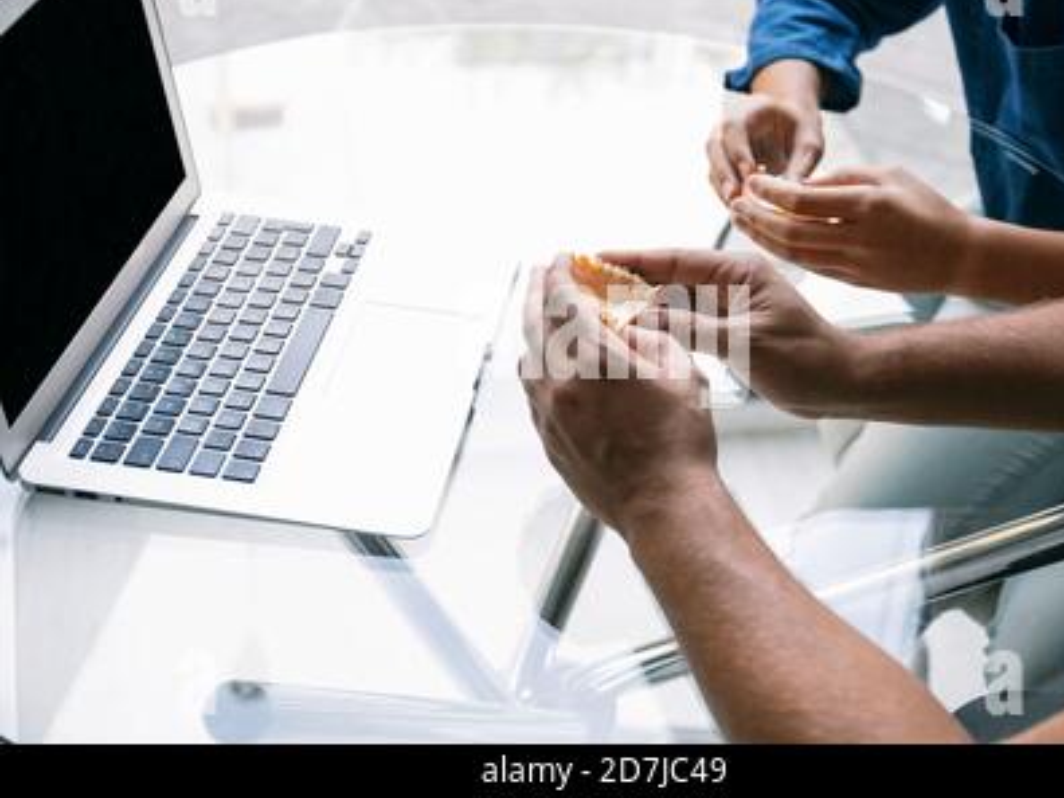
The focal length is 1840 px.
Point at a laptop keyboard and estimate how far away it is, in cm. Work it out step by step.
Location: (227, 353)
Endpoints: (135, 466), (326, 227)
Apparent span = √((326 - 135)² + (466 - 227)²) = 306 px
Physical span ≈ 22.0 cm
Depth = focal length · physical span / apparent span = 1840 · 22.0 / 306 = 132.3 cm
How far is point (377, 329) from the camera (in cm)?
136.8
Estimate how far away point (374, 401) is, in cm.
130.7
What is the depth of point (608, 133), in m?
1.684
